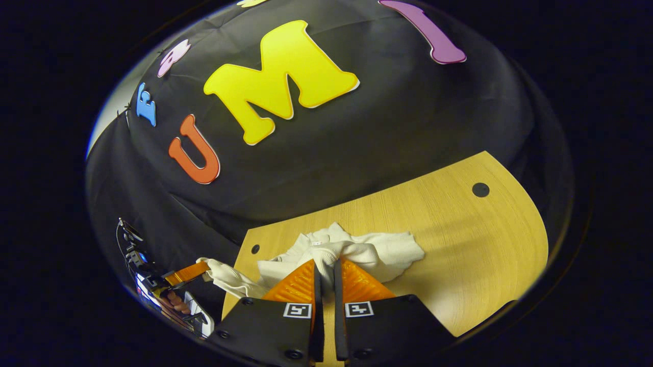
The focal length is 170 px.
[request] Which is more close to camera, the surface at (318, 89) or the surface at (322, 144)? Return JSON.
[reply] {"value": "surface at (318, 89)"}
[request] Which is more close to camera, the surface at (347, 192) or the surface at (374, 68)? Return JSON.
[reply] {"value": "surface at (374, 68)"}
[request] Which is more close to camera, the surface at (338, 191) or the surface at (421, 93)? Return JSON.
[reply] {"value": "surface at (421, 93)"}
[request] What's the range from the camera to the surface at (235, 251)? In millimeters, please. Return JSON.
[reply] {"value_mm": 880}
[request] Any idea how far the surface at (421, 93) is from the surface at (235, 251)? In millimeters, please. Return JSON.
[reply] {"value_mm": 1276}
